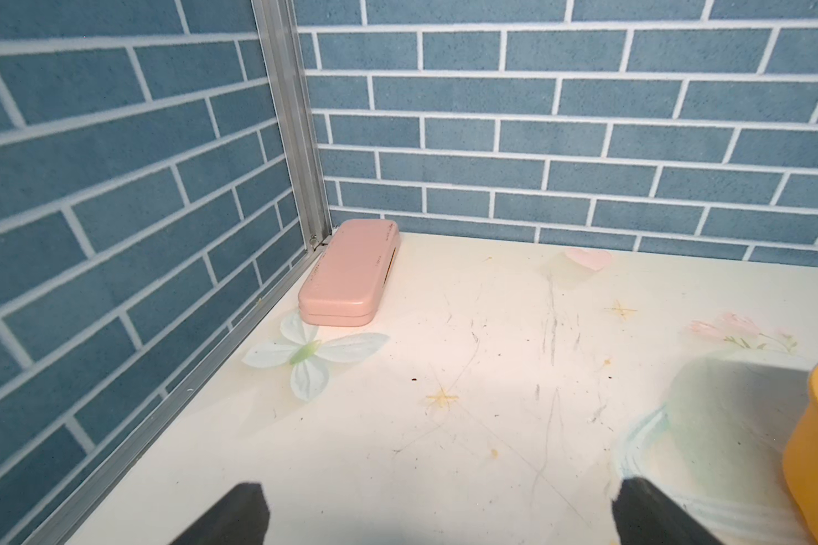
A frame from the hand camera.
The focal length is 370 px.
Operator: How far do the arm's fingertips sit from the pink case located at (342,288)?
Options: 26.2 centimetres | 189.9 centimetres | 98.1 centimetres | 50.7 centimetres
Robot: 26.2 centimetres
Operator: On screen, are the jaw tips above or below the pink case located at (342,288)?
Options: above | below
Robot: below
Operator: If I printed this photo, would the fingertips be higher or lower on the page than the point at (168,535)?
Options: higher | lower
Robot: higher
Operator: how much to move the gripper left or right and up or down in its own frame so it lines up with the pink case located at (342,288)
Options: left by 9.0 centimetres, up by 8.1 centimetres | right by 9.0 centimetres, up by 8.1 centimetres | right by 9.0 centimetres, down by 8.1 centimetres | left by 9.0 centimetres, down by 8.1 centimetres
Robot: left by 9.0 centimetres, down by 8.1 centimetres
